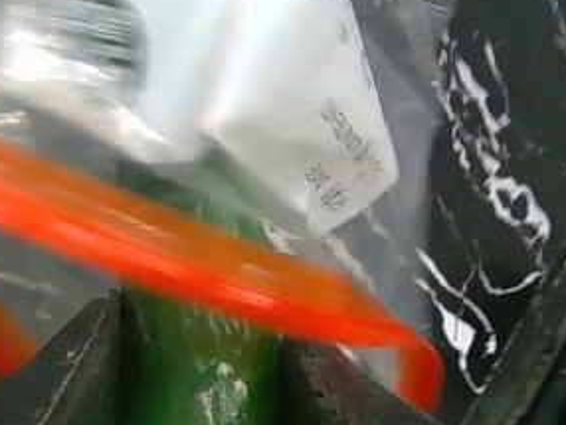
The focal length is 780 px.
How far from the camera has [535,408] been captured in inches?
13.78

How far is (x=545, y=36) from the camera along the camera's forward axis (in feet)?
1.366

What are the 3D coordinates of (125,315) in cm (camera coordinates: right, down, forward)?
(-2.7, 1.8, 13.3)

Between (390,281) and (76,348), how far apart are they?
215mm

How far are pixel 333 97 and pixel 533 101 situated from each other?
0.249 metres

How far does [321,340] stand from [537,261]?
10.73 inches

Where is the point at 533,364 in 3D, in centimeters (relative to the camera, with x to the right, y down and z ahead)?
(11.2, 6.8, 35.7)

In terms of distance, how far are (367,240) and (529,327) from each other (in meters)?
0.098

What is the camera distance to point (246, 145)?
0.159 metres

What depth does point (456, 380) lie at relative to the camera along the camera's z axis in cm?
32.5

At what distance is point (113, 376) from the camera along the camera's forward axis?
0.130 metres

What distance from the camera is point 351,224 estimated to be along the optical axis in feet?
1.027

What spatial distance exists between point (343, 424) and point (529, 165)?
31.9 centimetres

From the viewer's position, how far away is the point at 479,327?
1.114 ft

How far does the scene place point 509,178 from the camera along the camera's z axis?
1.226ft

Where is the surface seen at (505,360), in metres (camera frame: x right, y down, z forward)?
(0.096, 0.065, 0.345)

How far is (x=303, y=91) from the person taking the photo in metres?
0.171
